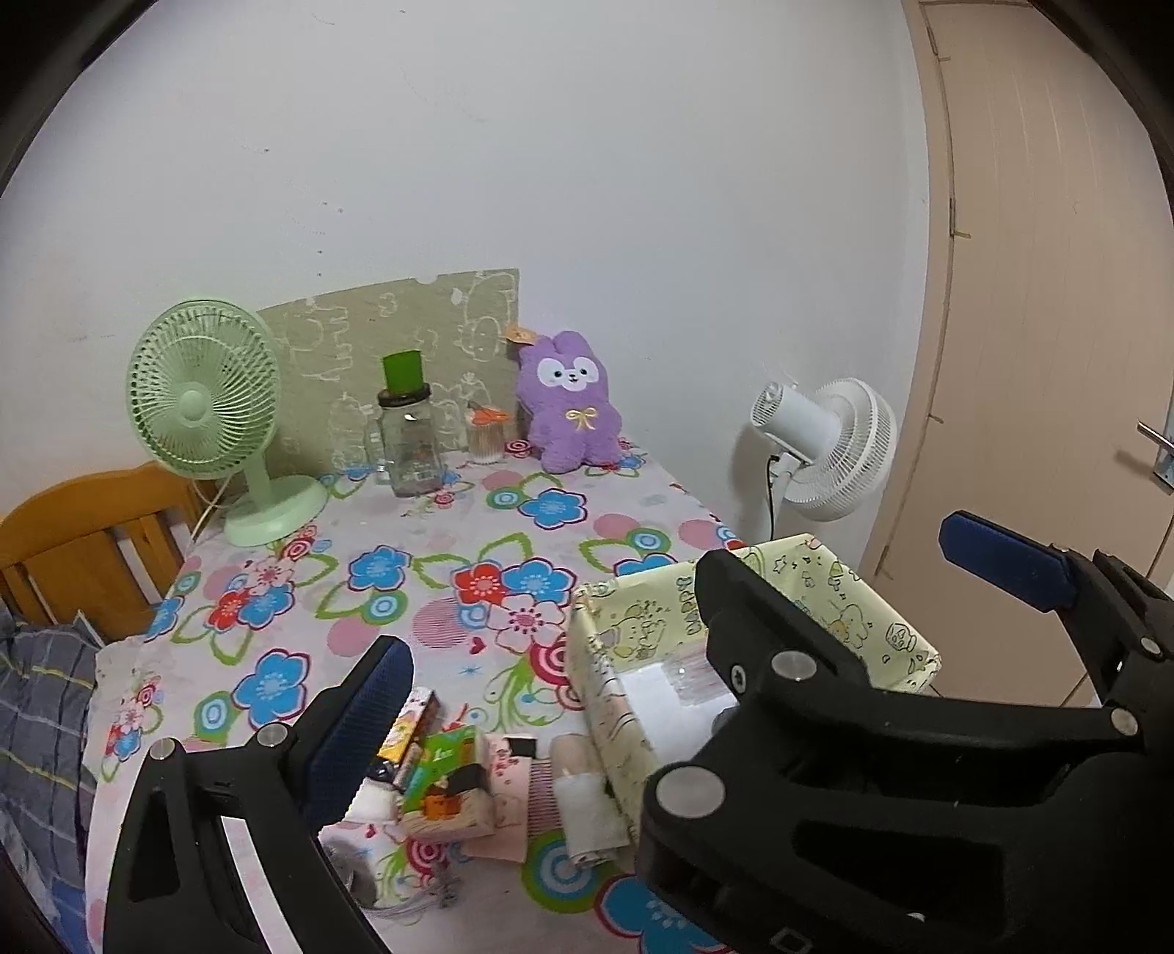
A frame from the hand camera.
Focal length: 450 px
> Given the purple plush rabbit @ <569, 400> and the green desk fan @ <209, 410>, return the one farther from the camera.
purple plush rabbit
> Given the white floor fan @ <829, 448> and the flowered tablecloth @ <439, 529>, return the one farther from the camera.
white floor fan
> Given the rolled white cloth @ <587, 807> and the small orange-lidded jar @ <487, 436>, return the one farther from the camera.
small orange-lidded jar
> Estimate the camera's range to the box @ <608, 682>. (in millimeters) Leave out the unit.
214
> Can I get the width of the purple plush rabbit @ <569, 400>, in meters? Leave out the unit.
0.133
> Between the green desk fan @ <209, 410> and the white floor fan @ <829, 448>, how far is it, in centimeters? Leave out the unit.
93.1
